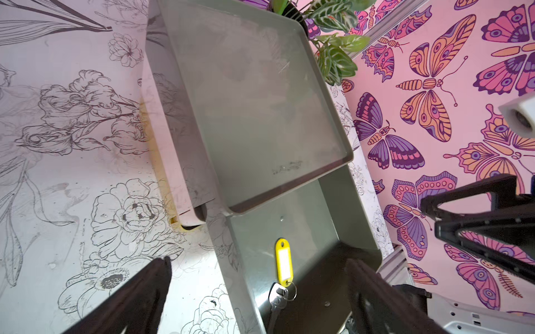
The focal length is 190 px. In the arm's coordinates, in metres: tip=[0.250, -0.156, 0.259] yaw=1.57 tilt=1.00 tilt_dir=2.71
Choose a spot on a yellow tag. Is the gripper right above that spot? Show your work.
Yellow tag: at (285, 269)
Spot straight below the gripper: (170, 255)
Gap right in the picture: about 0.098 m
Gap up in the picture: about -0.012 m
Picture right, in the arm's axes = (cos(yaw), sin(yaw)) = (cos(1.57), sin(1.57)) = (0.001, 1.000)
Picture up, in the arm's axes = (-sin(yaw), cos(yaw)) = (-1.000, 0.001)
Move = gap right * picture right + gap up * picture up = 0.098 * (0.001, 1.000) + (-0.012) * (-1.000, 0.001) = (0.012, 0.098) m
Goal = tip + move = (0.250, -0.156) + (0.012, 0.098) = (0.262, -0.058) m
Distance to move = sqrt(0.012^2 + 0.098^2) = 0.099 m
Lined up (within 0.02 m)? 0.099 >= 0.02, so no
